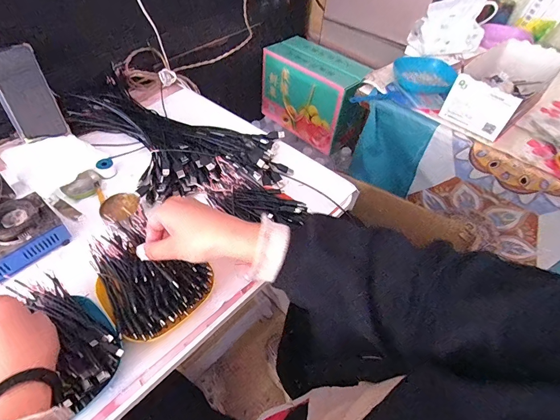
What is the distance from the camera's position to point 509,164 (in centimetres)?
66.6

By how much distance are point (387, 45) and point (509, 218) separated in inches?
21.42

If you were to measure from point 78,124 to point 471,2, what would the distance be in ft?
2.998

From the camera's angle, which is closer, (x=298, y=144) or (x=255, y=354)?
(x=255, y=354)

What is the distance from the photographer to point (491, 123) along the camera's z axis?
66.9 cm

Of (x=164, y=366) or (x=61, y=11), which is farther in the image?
(x=61, y=11)

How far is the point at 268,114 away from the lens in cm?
118.2

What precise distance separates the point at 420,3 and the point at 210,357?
1.018 meters

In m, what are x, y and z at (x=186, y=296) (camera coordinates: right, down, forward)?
(-0.117, 0.107, 0.408)

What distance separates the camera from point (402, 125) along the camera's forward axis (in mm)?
759

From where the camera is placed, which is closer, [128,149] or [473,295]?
[473,295]

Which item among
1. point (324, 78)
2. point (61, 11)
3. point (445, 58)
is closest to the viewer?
point (61, 11)

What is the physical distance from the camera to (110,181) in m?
0.584

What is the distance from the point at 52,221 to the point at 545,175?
0.836m

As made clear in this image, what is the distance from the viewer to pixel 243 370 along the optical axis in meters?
0.867

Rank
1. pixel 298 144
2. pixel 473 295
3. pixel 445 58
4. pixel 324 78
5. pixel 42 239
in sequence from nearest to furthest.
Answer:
pixel 473 295
pixel 42 239
pixel 445 58
pixel 324 78
pixel 298 144

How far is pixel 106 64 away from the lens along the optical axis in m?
0.715

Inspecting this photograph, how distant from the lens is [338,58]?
40.18 inches

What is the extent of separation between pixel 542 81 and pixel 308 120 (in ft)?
1.881

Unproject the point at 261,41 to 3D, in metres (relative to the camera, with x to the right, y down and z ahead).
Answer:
(-0.061, -0.525, 1.037)

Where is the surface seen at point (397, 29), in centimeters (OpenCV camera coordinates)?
(30.1, -46.9, 88.9)

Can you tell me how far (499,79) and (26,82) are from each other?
915mm

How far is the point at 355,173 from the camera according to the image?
3.097 ft
